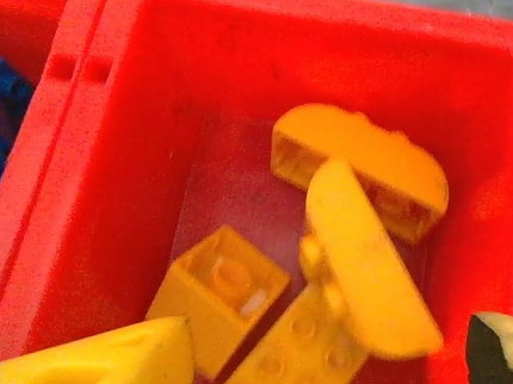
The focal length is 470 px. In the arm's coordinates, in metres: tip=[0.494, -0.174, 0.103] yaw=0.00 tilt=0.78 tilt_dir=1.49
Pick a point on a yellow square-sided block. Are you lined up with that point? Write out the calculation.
Yellow square-sided block: pixel (223, 283)
Going straight down, the gripper lands at: (309, 332)
Offset right in the picture ≈ -0.028 m
Offset up in the picture ≈ 0.016 m
Picture right, in the arm's axes = (cos(yaw), sin(yaw)) = (cos(0.00), sin(0.00)) = (1.000, 0.000)
Picture up, in the arm's axes = (-sin(yaw), cos(yaw)) = (0.000, 1.000)
Move = offset right × picture right + offset up × picture up = -0.028 × (1.000, 0.000) + 0.016 × (0.000, 1.000) = (-0.028, 0.016) m
Target = tip + move = (0.494, -0.174) + (-0.028, 0.016) = (0.466, -0.158) m
Distance to move = √((-0.028)² + 0.016²) = 0.032 m
Lined up (within 0.02 m)? 0.032 ≥ 0.02, so no
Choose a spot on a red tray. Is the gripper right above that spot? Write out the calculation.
Red tray: pixel (22, 4)
Going straight down, the gripper lands at: (309, 332)
Offset right in the picture ≈ -0.087 m
Offset up in the picture ≈ 0.092 m
Picture right, in the arm's axes = (cos(yaw), sin(yaw)) = (cos(0.00), sin(0.00)) = (1.000, 0.000)
Picture up, in the arm's axes = (-sin(yaw), cos(yaw)) = (0.000, 1.000)
Move = offset right × picture right + offset up × picture up = -0.087 × (1.000, 0.000) + 0.092 × (0.000, 1.000) = (-0.087, 0.092) m
Target = tip + move = (0.494, -0.174) + (-0.087, 0.092) = (0.407, -0.082) m
Distance to move = √((-0.087)² + 0.092²) = 0.127 m
Lined up (within 0.02 m)? 0.127 ≥ 0.02, so no
